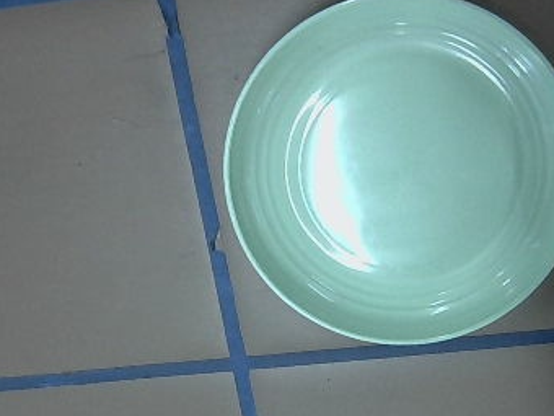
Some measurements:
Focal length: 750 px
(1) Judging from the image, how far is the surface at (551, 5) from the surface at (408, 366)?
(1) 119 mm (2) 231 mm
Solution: 2
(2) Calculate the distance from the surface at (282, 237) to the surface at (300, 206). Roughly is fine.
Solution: 22 mm
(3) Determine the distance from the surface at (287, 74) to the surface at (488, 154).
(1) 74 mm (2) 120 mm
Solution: 2
